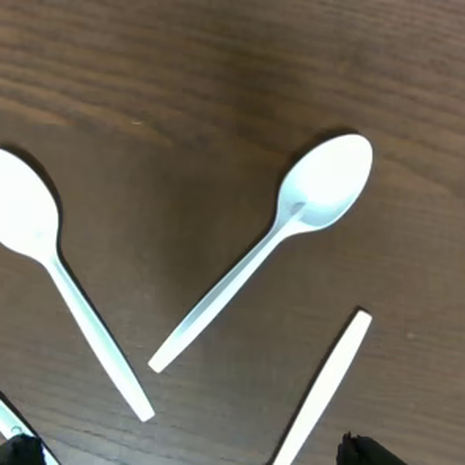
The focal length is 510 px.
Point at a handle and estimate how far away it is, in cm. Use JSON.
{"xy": [93, 329], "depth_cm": 27.7}
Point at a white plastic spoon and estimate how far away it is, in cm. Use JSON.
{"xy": [16, 205], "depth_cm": 27.4}
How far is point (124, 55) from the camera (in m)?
0.296
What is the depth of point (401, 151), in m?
0.291
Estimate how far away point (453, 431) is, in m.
0.275
